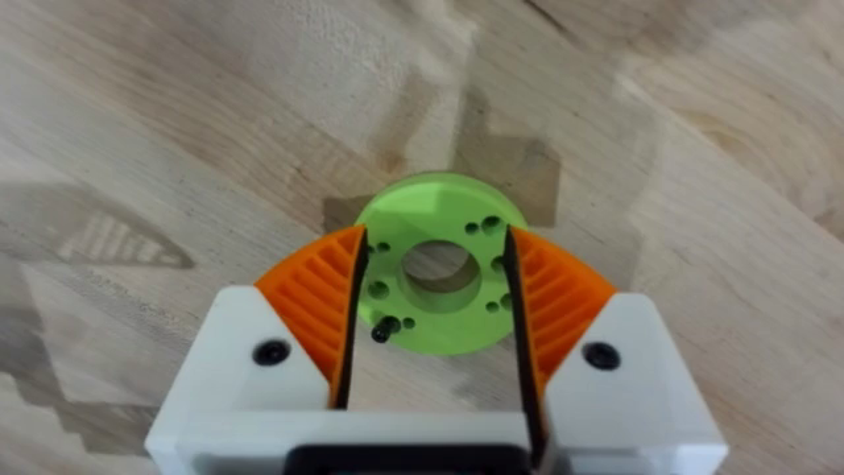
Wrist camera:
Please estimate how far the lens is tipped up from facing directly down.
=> About 23°
